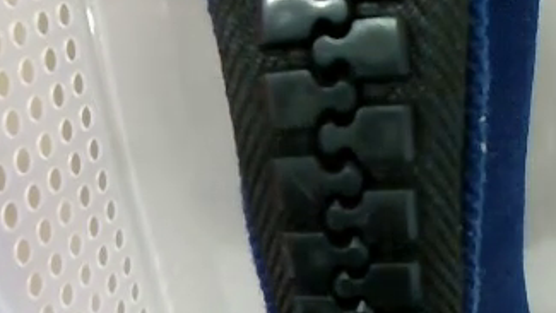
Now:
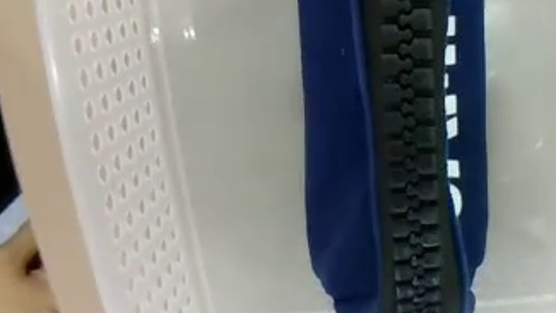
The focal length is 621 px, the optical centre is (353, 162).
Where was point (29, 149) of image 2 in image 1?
hidden
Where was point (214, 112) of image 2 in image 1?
[189, 214]
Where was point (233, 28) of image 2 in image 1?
[206, 120]
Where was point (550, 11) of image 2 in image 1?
out of view
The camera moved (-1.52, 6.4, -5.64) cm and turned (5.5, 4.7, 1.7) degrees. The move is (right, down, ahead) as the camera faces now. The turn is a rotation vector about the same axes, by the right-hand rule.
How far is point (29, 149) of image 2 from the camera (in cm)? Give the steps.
Match in image 1: hidden, so can't triangulate
Depth ≈ 28.1 cm
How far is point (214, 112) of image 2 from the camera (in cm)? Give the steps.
Match in image 1: (189, 214)
Lens distortion: small
Without the rotation = (189, 214) rotated by (-5.5, -4.7, -1.7) degrees = (133, 283)
Shift in y = 283 - 112 = 171 px
Pixels from centre = 283 - 162 = 121 px
Depth = (focal length × move down - pixels from centre × move ahead) / shift = (621 × 6.4 - 121 × (-5.64)) / 171 = (3974.4 - (-682.44)) / 171 = 4656.84 / 171 = 27.2 cm
